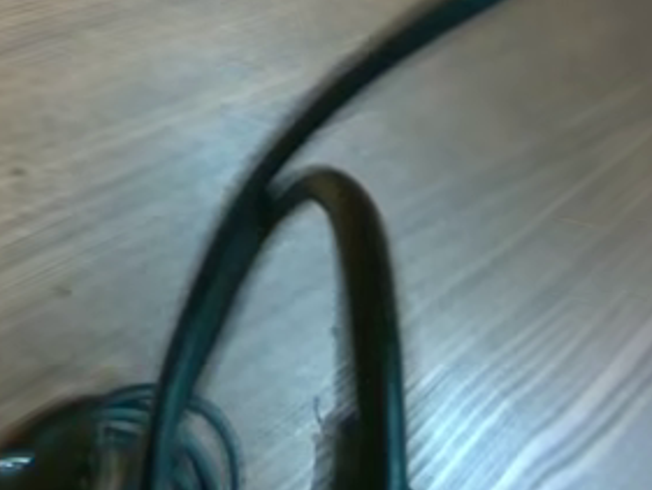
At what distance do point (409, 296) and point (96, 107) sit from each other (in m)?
0.178

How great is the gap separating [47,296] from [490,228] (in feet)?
0.819

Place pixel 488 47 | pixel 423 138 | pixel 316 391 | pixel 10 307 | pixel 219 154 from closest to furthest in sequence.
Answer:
1. pixel 10 307
2. pixel 219 154
3. pixel 316 391
4. pixel 423 138
5. pixel 488 47

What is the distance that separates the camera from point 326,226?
13.32 inches

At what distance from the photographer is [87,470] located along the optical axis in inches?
3.40

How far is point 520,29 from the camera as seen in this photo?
1.488 feet

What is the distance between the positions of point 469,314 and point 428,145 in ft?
0.293

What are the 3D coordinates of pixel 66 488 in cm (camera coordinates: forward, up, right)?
(7.5, -2.5, -2.6)

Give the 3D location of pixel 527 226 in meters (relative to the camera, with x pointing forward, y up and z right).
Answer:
(0.442, 0.011, 0.111)

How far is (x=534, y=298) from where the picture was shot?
1.443 feet

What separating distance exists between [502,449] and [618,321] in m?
0.138

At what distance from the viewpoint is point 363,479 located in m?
0.080

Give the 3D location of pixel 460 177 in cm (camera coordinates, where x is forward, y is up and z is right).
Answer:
(40.5, 3.6, 6.9)

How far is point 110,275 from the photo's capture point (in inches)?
10.50

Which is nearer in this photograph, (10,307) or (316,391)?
(10,307)

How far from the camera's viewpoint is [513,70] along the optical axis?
0.445 meters

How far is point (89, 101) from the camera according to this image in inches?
10.43

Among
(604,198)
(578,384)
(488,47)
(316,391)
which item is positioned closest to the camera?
(316,391)

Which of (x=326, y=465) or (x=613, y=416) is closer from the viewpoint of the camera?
(x=326, y=465)

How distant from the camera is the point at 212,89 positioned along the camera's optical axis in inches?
11.91

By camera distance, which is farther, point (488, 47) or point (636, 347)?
point (636, 347)

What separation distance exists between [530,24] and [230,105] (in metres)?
0.234

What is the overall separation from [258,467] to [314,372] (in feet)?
0.153
